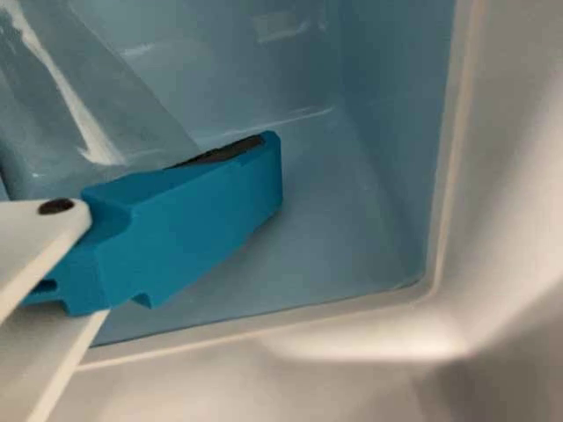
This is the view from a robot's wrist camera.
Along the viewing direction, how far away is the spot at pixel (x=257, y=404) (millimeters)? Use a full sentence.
The camera is separated from the spot at pixel (x=257, y=404) by 114 millimetres.
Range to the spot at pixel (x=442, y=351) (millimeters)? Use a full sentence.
The spot at pixel (x=442, y=351) has a depth from the camera of 113 millimetres.
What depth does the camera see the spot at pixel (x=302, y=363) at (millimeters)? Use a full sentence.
From the lens, the spot at pixel (x=302, y=363) is about 119 millimetres away.
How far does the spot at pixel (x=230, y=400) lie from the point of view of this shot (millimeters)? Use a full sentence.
As far as I can tell, the spot at pixel (x=230, y=400) is 116 millimetres from the camera.
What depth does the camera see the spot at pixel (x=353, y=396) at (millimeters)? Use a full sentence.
Looking through the camera, the spot at pixel (x=353, y=396) is about 111 millimetres away.
